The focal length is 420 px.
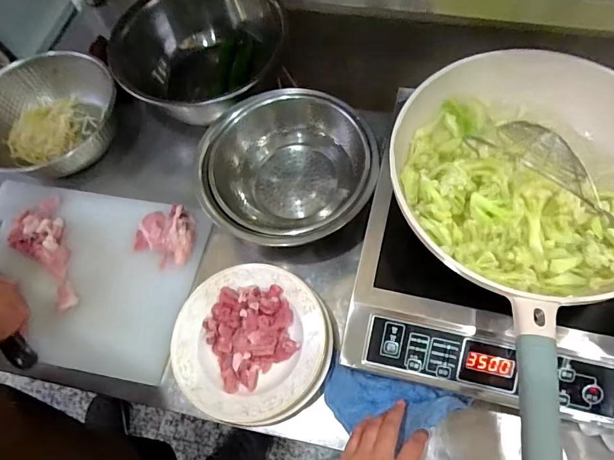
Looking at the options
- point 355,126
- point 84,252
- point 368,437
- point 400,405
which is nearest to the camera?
point 368,437

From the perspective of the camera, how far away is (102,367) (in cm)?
61.5

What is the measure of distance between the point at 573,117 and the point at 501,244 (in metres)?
0.244

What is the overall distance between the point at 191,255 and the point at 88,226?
0.202 metres

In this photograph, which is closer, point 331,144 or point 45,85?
point 331,144

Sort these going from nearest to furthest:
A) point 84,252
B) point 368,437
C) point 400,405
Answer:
point 368,437 → point 400,405 → point 84,252

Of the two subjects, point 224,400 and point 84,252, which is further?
point 84,252

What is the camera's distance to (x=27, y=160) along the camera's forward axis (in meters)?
0.776

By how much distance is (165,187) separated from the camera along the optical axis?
0.848 metres

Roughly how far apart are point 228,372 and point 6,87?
670mm

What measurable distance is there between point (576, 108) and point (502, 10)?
0.741 feet

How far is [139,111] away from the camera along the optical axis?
0.792m

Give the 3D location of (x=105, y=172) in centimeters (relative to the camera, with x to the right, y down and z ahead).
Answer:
(-36.2, -10.3, 78.7)

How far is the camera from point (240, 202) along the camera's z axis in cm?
67.0

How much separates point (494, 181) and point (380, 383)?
11.72 inches

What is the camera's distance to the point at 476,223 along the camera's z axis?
1.506ft

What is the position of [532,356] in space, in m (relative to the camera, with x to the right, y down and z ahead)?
(0.206, 0.115, 0.366)

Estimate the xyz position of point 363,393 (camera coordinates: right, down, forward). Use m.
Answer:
(0.075, 0.217, 0.544)

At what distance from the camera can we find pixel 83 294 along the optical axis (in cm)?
66.1

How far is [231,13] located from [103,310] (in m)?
0.547

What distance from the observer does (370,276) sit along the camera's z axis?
526 millimetres

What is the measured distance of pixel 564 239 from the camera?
44.6 cm

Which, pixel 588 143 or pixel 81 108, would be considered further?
pixel 81 108
